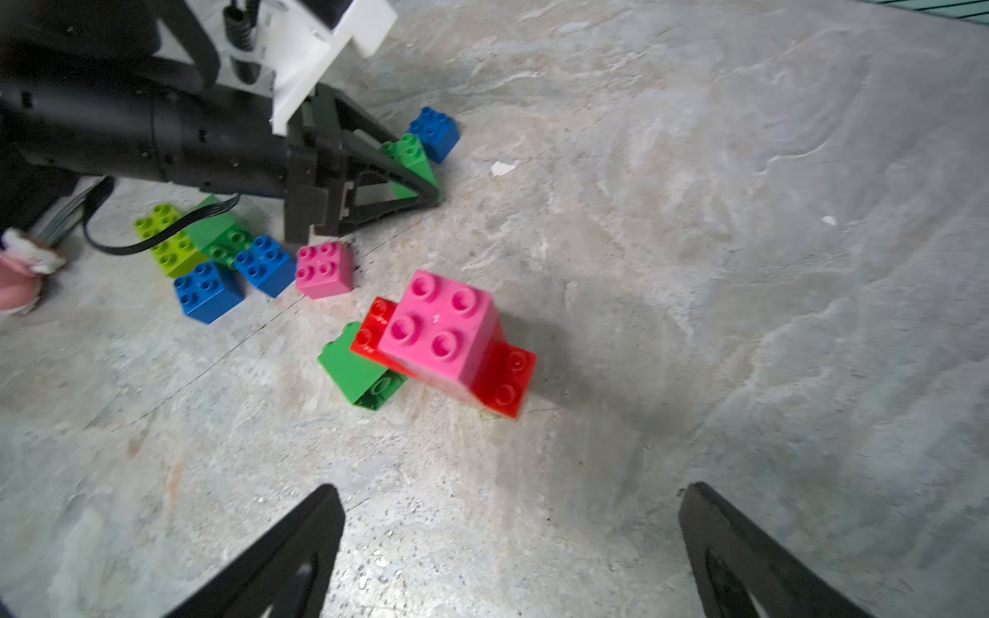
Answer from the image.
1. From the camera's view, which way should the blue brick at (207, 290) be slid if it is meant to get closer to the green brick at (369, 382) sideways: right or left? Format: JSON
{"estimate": "right"}
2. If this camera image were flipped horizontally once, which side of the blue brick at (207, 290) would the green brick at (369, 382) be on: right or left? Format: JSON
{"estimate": "left"}
